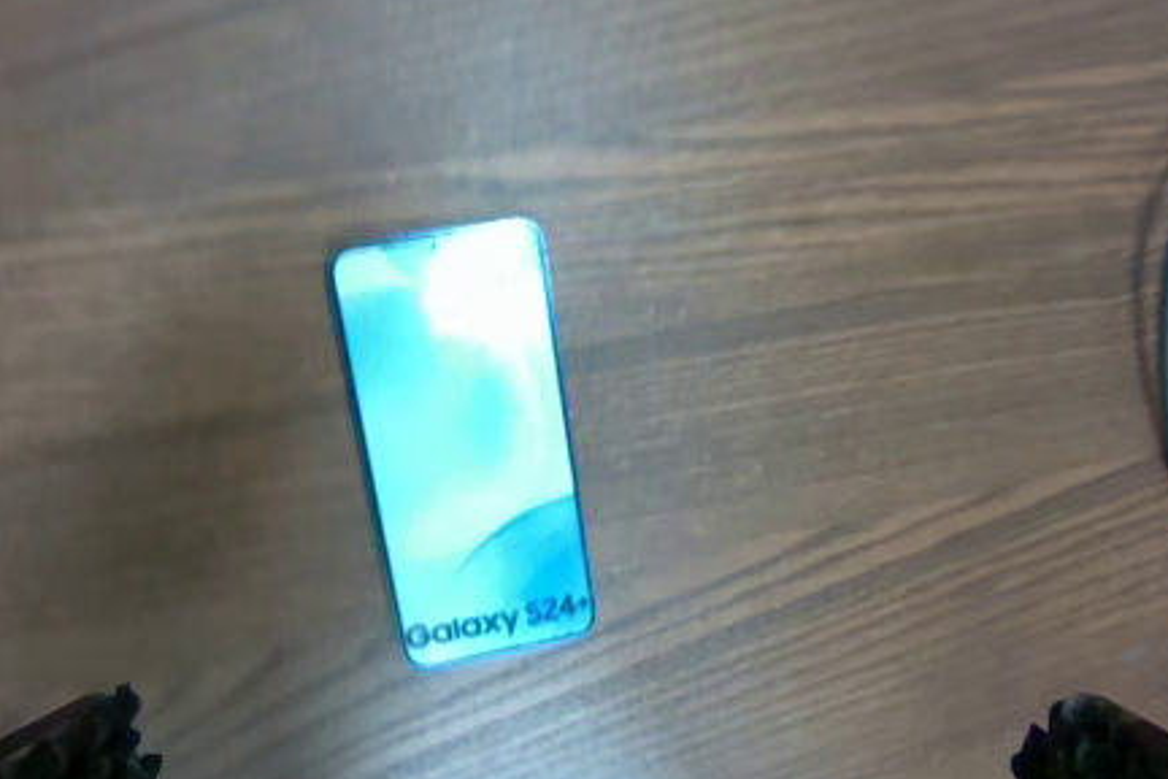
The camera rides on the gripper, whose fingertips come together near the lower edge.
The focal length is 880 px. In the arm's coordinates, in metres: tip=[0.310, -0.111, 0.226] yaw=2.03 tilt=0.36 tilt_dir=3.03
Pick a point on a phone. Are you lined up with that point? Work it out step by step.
Phone: at (442, 293)
Going straight down, the gripper lands at: (433, 431)
Gap right in the picture ≈ 0.003 m
Gap up in the picture ≈ 0.049 m
Picture right, in the arm's axes = (cos(yaw), sin(yaw)) = (cos(2.03), sin(2.03)) = (-0.443, 0.896)
Picture up, in the arm's axes = (-sin(yaw), cos(yaw)) = (-0.896, -0.443)
Move = gap right · picture right + gap up · picture up = 0.003 · (-0.443, 0.896) + 0.049 · (-0.896, -0.443) = (-0.045, -0.019) m
Target = tip + move = (0.310, -0.111) + (-0.045, -0.019) = (0.265, -0.130) m
Distance to move = √((-0.045)² + (-0.019)²) = 0.049 m
Lined up (within 0.02 m)? 0.049 ≥ 0.02, so no
